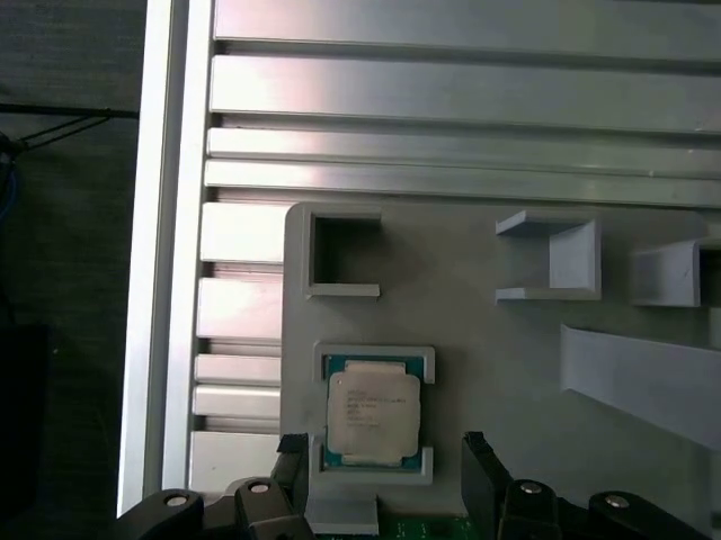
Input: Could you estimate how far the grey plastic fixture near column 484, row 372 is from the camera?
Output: 22.4 centimeters
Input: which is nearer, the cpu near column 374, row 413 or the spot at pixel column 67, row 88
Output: the cpu near column 374, row 413
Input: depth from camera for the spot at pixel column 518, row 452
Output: 22.3 centimeters
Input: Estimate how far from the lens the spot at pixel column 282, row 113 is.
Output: 23.7 centimeters
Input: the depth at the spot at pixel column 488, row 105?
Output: 23.7 centimeters
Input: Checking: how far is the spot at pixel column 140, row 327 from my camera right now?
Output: 23.2 centimeters
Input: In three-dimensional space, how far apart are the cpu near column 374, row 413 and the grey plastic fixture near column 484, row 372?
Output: 6.0 centimeters
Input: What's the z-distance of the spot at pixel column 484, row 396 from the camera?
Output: 22.4 centimeters
